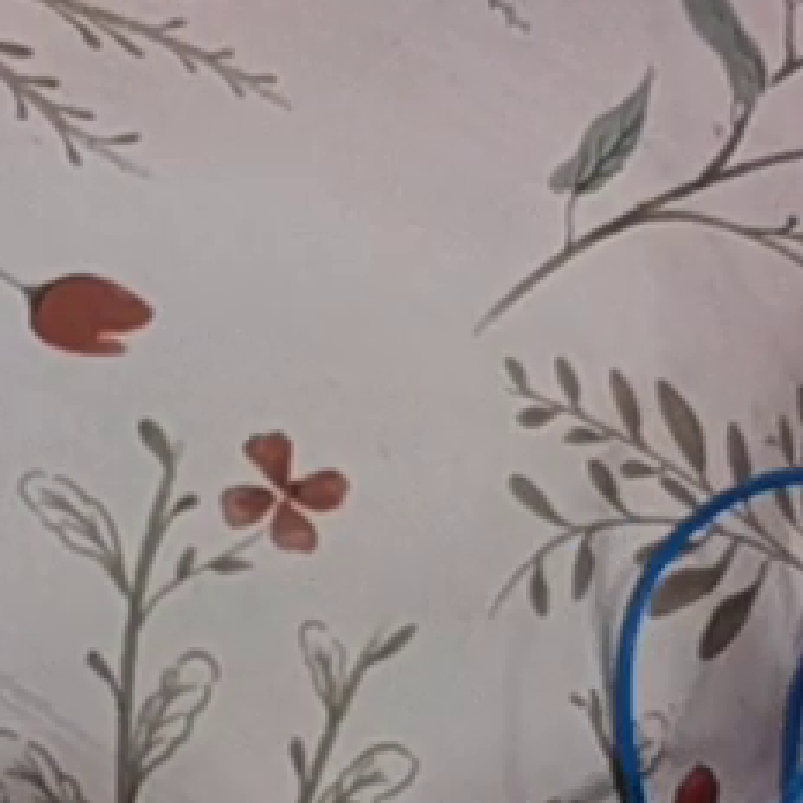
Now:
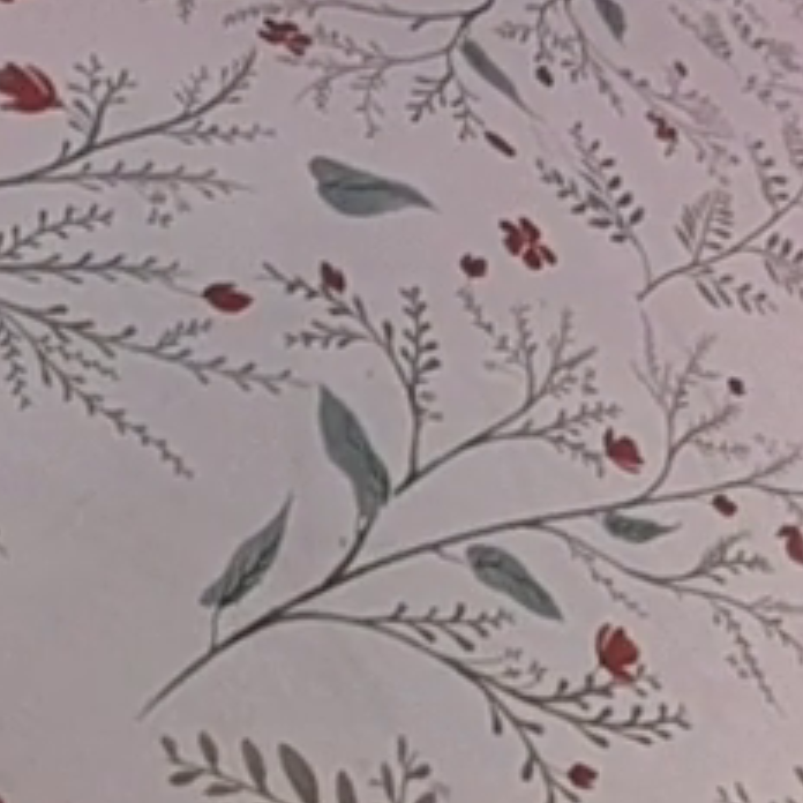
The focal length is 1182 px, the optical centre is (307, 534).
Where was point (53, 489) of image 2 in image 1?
[349, 31]
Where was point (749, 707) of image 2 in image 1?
out of view
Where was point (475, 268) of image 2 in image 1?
out of view
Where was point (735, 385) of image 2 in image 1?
out of view
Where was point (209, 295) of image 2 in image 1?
out of view
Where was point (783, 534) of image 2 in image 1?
out of view
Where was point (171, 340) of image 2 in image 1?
out of view
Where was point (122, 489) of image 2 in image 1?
[441, 38]
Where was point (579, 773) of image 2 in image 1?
out of view
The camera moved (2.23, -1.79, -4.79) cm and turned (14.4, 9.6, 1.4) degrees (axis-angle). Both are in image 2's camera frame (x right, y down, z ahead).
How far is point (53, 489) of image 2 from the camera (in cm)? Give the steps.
Match in image 1: (349, 31)
Lens distortion: too large to triangulate
Estimated depth ~ 19.1 cm
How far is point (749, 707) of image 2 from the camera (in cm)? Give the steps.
Match in image 1: out of view, so can't triangulate
Estimated depth ~ 24.0 cm
